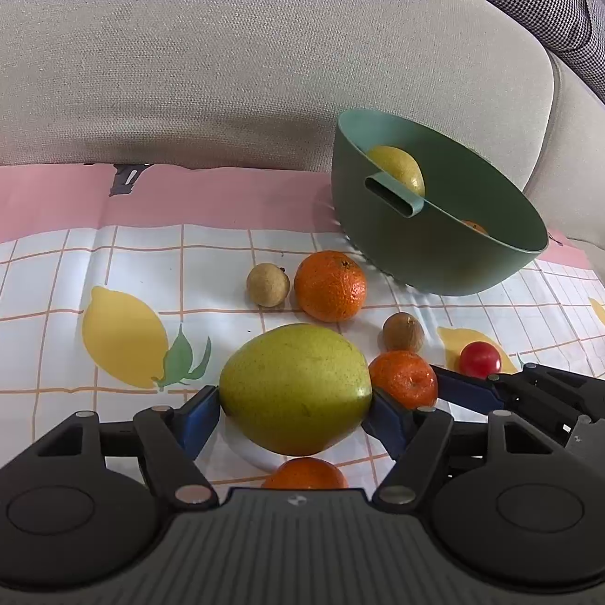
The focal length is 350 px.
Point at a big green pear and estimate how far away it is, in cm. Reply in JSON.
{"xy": [294, 388], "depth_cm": 11.7}
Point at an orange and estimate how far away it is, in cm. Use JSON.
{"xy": [304, 472], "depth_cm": 13.3}
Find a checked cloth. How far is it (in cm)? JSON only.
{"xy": [38, 278], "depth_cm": 18.0}
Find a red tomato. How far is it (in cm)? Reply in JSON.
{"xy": [479, 359], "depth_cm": 21.2}
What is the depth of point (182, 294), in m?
0.20
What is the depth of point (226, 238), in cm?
23.6
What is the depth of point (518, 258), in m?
0.18
